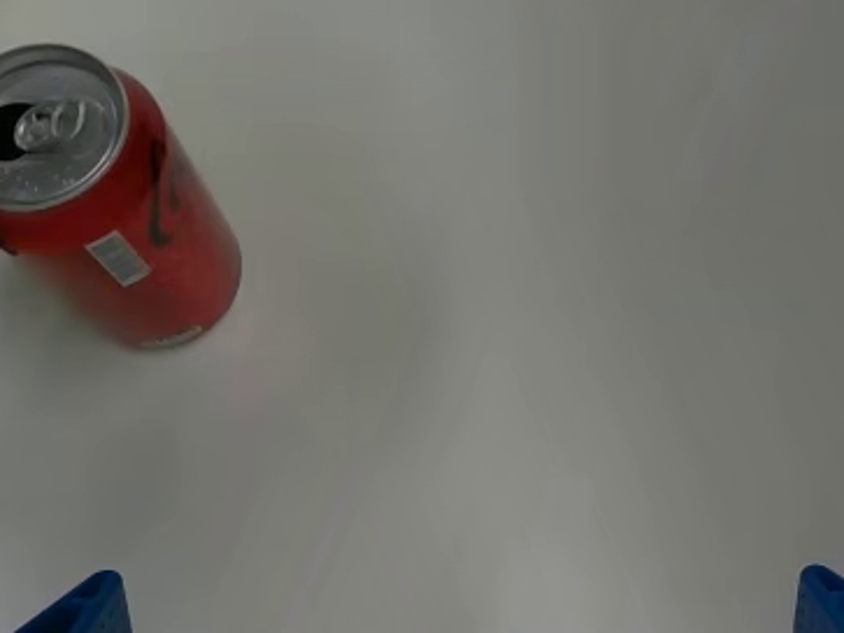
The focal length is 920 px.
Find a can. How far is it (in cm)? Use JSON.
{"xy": [75, 168], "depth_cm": 25.8}
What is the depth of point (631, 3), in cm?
42.0
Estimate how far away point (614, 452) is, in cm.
34.9
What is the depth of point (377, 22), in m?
0.42
